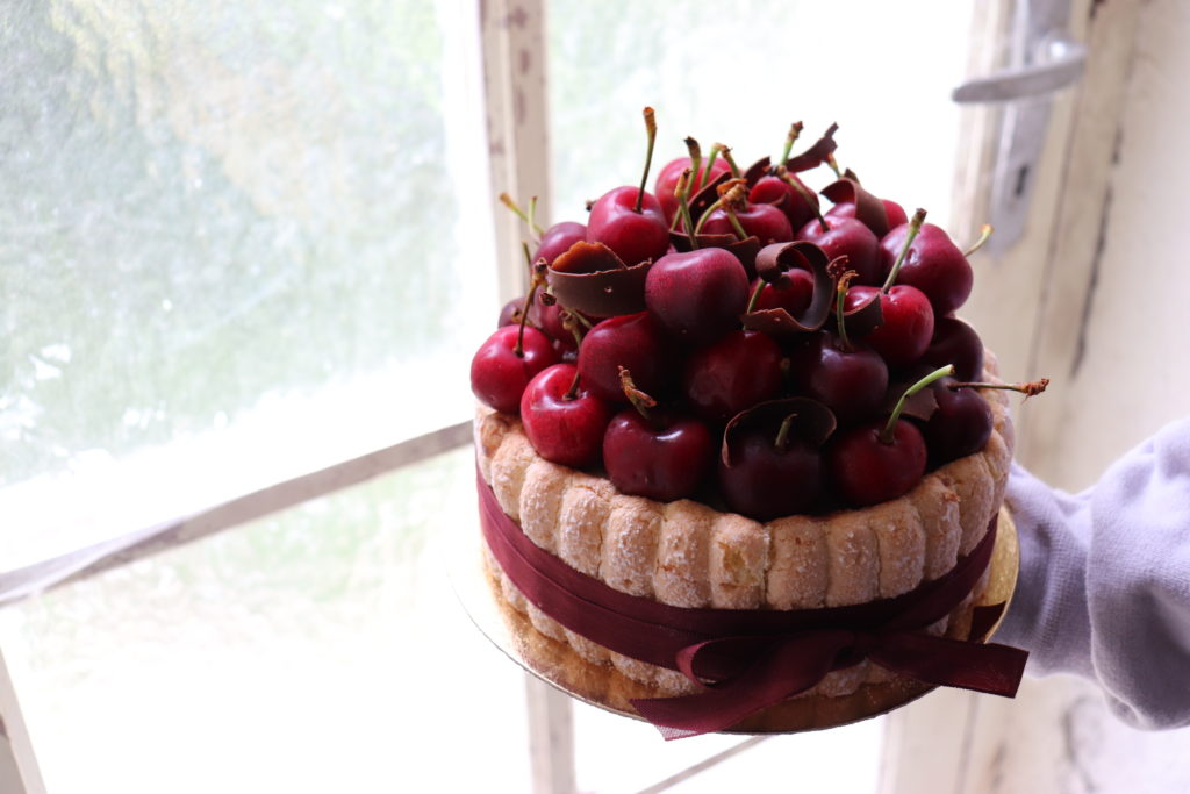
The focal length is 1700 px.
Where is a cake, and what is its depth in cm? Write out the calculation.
Pixel: (738, 415)
Opposite edges: (481, 473), (1038, 387)
Apparent size = sqrt((1038 - 481)^2 + (473 - 387)^2) = 564 px
True size: about 17.4 cm
Depth = focal length * true size / apparent size = 1700 * 17.4 / 564 = 52.4 cm
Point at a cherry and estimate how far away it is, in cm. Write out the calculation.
Pixel: (898, 310)
Opposite edges: (897, 365), (918, 209)
Apparent size = sqrt((918 - 897)^2 + (365 - 209)^2) = 157 px
True size: about 4.9 cm
Depth = focal length * true size / apparent size = 1700 * 4.9 / 157 = 53.1 cm
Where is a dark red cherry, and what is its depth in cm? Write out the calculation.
Pixel: (563, 417)
Opposite edges: (540, 371), (587, 465)
Apparent size = sqrt((587 - 540)^2 + (465 - 371)^2) = 105 px
True size: about 3.3 cm
Depth = focal length * true size / apparent size = 1700 * 3.3 / 105 = 53.4 cm
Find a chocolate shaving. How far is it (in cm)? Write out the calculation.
Pixel: (773, 416)
Opposite edges: (724, 431), (833, 414)
Apparent size = sqrt((833 - 724)^2 + (431 - 414)^2) = 110 px
True size: about 3.3 cm
Depth = focal length * true size / apparent size = 1700 * 3.3 / 110 = 51.0 cm
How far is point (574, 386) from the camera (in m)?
0.535
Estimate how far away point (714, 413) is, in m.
0.520
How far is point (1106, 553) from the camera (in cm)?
61.9
